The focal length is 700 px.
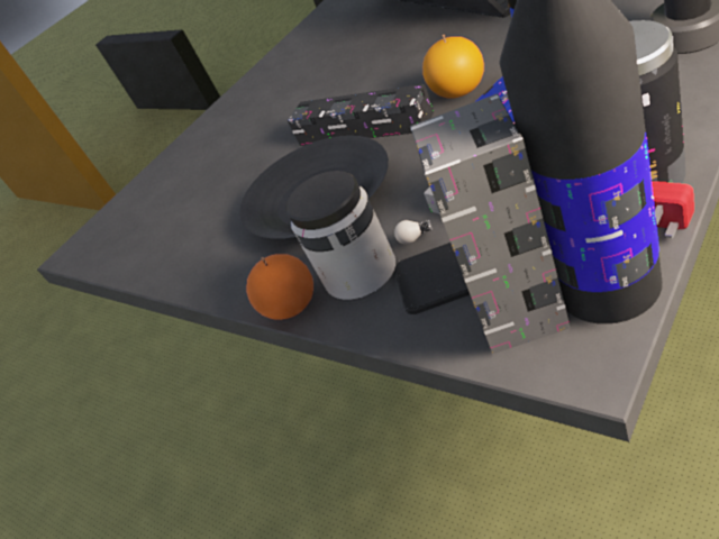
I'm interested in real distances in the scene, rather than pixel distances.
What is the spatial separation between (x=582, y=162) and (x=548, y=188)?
0.037 metres

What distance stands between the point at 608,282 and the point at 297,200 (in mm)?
296

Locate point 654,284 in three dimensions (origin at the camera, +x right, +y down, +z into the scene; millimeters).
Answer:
(240, 12, 561)

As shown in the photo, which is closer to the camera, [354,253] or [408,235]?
[354,253]

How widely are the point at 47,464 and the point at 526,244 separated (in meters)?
1.614

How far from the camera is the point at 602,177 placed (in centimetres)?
47.6

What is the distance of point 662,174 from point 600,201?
182mm

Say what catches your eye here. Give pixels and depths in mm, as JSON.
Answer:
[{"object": "jar", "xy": [340, 235], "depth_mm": 651}, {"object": "charger", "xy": [672, 206], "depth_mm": 602}, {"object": "plate", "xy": [301, 166], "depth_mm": 918}, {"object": "box", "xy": [493, 220], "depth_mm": 505}]

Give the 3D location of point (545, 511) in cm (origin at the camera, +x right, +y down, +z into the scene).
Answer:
(32.5, 42.4, 121.4)

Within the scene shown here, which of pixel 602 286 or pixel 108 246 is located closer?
pixel 602 286

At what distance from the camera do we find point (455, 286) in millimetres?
660

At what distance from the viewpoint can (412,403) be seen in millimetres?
1490

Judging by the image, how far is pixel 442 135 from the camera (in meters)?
0.500

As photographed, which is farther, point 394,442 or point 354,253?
point 394,442

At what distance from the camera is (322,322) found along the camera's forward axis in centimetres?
70.4

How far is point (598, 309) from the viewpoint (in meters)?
0.566

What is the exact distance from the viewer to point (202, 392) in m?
1.754

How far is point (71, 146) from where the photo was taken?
8.073 feet
